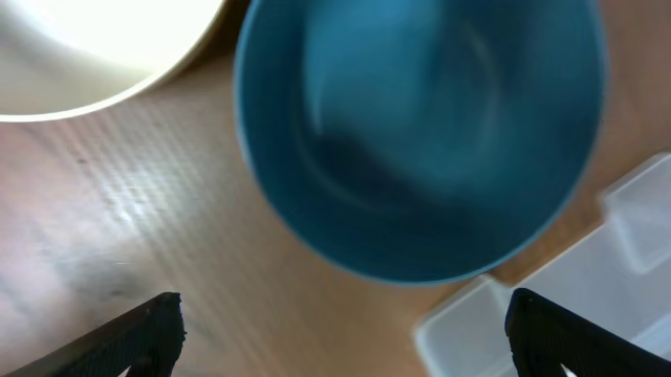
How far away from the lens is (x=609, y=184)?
25.1cm

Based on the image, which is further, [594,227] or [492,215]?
[594,227]

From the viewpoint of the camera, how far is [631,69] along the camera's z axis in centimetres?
23.6

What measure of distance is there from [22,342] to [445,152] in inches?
10.91

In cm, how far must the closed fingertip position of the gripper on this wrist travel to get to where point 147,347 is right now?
4.7

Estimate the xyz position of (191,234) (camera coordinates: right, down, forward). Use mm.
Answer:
(-88, 27, 202)

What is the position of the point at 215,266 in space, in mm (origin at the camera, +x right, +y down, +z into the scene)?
(-76, 47, 208)

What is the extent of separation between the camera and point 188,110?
18.9cm

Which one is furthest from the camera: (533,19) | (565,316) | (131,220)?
(131,220)

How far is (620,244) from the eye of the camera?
0.860 ft

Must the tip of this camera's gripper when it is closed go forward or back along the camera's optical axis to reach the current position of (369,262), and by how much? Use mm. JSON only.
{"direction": "forward", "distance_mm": 72}

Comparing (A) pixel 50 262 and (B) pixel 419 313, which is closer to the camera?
(A) pixel 50 262

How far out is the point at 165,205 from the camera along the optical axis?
0.20m

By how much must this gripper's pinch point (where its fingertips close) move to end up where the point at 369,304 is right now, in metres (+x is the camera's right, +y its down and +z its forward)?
(0.022, 0.045, 0.137)

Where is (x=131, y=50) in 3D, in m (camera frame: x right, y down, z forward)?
(-0.109, -0.073, 0.178)

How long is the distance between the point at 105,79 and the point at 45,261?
0.11 metres

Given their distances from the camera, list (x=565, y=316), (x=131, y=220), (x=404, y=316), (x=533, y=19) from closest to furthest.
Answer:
(x=565, y=316) < (x=533, y=19) < (x=131, y=220) < (x=404, y=316)

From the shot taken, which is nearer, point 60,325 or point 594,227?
point 60,325

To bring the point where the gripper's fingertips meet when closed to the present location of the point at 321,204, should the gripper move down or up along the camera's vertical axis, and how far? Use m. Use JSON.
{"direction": "up", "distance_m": 0.025}

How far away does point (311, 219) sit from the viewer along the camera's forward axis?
169 millimetres

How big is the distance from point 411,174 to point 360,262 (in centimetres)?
8.1

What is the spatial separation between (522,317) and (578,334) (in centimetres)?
2.0

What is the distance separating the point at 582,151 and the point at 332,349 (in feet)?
0.63

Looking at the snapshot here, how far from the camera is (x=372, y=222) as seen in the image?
0.686 ft

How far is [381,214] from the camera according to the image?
0.22 meters

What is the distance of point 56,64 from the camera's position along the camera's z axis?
0.555 ft

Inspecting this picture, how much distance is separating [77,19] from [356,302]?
22.7 centimetres
